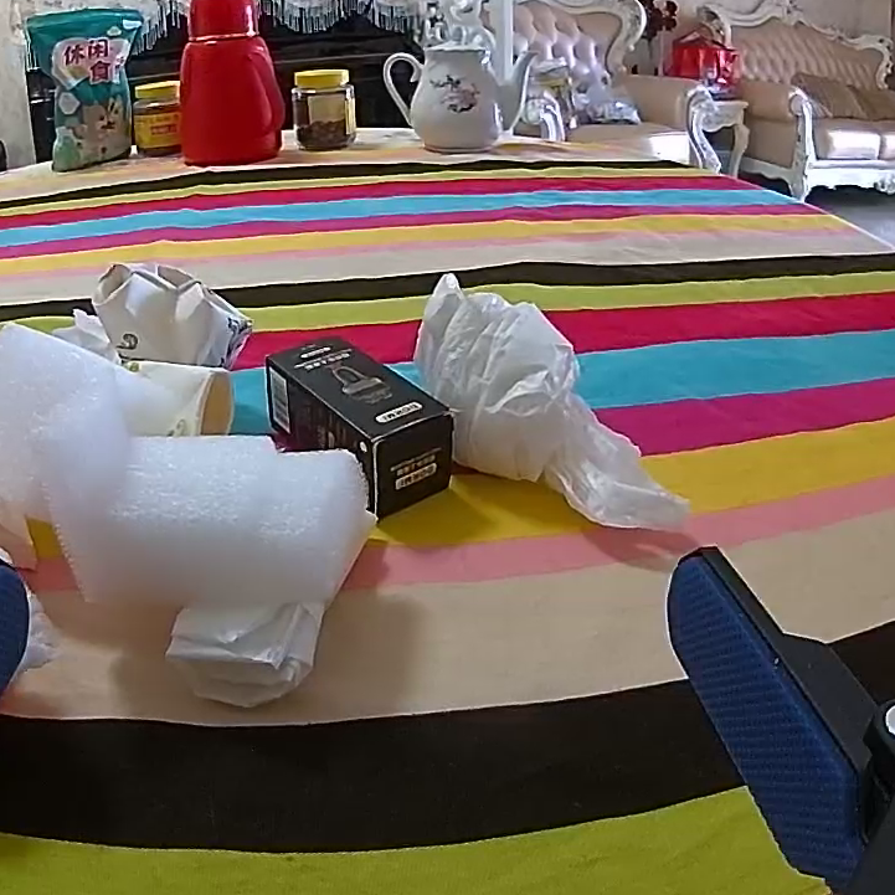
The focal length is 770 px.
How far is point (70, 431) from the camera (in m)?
0.216
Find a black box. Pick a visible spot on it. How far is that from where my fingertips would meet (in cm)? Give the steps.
Where the fingertips would meet: at (358, 560), depth ≈ 12.9 cm
Black box: at (359, 418), depth ≈ 29.0 cm
Forward = object depth − fingertip depth = 29.0 − 12.9 = 16.1 cm
Right of the fingertips ≈ 0.2 cm
Down from the fingertips ≈ -1.0 cm
Total distance = √(forward² + right² + down²) = √(16.1² + 0.2² + (-1.0)²) = 16.1 cm
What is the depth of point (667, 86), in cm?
314.1
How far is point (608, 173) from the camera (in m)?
0.863
